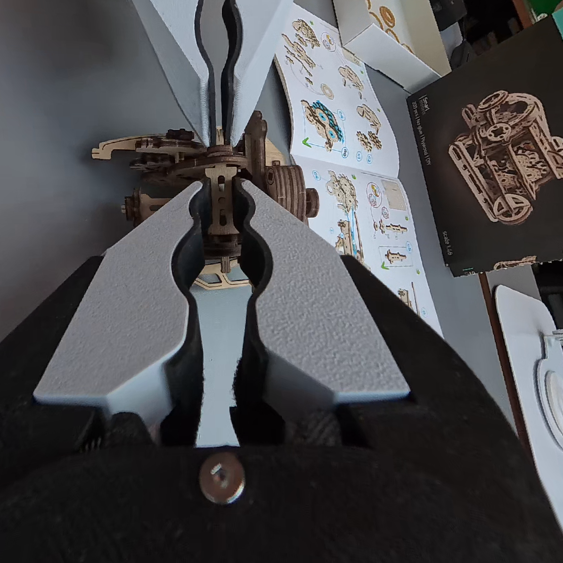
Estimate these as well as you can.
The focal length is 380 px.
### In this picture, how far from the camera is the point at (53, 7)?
About 0.147 m.

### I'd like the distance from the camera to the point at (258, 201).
About 0.114 m.

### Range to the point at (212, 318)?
About 0.186 m.

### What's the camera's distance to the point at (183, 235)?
About 0.098 m.

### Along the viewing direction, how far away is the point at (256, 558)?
About 0.050 m.

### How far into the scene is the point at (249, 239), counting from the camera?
About 0.102 m.

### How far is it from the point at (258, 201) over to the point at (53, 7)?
About 0.148 m.

